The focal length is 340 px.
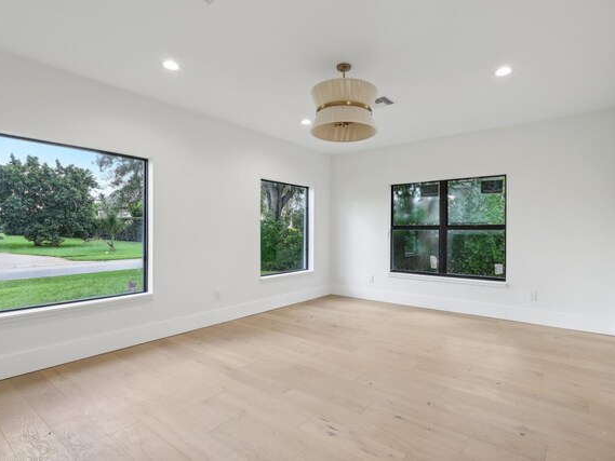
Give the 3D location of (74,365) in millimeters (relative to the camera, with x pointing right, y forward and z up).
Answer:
(-2038, 3084, -1185)

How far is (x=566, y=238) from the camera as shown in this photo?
400 centimetres

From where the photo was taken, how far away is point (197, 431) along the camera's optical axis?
81.3 inches

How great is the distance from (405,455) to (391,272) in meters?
3.87

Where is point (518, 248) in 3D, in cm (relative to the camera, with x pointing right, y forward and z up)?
(278, 436, -24)

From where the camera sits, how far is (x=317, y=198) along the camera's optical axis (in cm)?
599

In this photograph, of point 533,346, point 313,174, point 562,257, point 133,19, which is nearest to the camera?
point 133,19

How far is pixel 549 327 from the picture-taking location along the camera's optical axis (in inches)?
159

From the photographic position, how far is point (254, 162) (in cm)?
488

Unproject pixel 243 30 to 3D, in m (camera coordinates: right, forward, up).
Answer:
(-0.45, 2.45, 1.42)

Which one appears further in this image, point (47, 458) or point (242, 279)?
point (242, 279)

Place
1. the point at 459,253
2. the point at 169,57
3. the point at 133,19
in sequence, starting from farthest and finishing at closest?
1. the point at 459,253
2. the point at 169,57
3. the point at 133,19

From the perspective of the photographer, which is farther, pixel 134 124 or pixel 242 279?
pixel 242 279

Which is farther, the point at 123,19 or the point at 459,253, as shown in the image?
the point at 459,253

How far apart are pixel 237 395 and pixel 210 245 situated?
7.20ft

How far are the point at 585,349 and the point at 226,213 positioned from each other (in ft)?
14.1

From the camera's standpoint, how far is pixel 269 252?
17.2 feet

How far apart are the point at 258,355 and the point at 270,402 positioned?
904 millimetres

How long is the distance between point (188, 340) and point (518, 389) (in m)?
3.13

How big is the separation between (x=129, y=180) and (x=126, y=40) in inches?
60.2

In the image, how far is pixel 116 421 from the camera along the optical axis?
85.8 inches

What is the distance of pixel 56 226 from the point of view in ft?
10.7

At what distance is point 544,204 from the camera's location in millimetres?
4162
